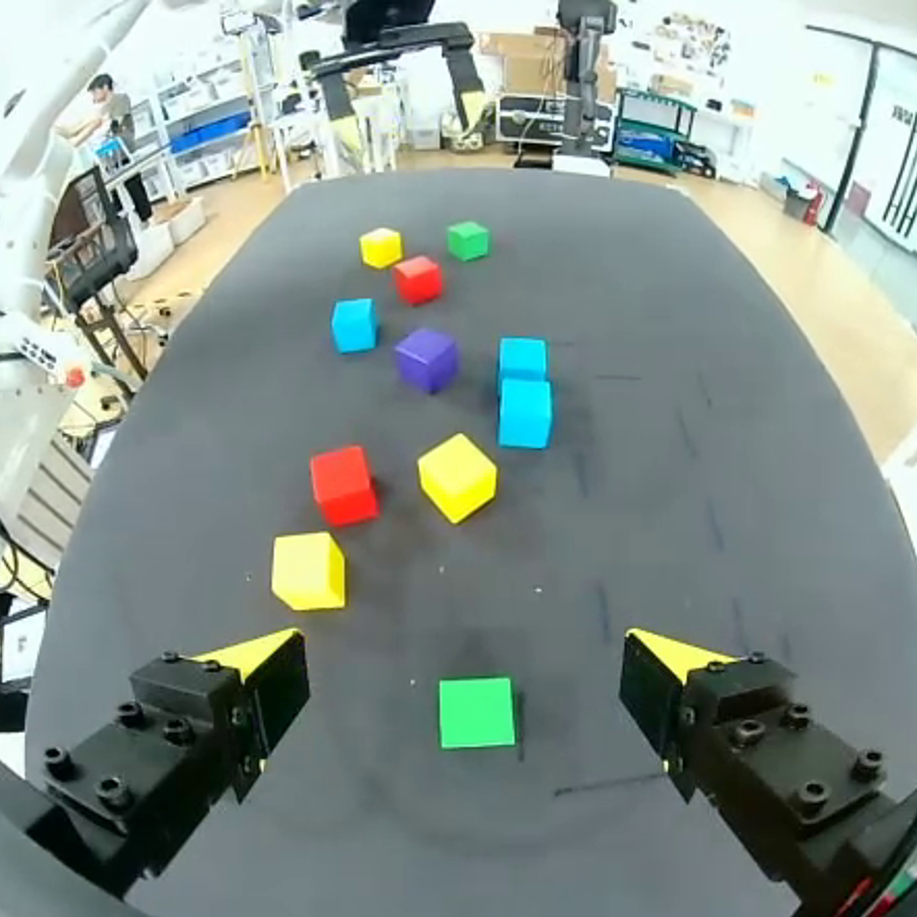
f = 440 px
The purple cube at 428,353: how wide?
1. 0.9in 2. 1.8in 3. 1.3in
2
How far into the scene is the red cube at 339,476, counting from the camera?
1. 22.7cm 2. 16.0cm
1
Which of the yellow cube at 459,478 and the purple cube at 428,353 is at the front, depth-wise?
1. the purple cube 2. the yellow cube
2
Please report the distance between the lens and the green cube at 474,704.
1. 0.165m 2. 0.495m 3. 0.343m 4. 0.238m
1
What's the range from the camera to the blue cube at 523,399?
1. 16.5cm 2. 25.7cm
2
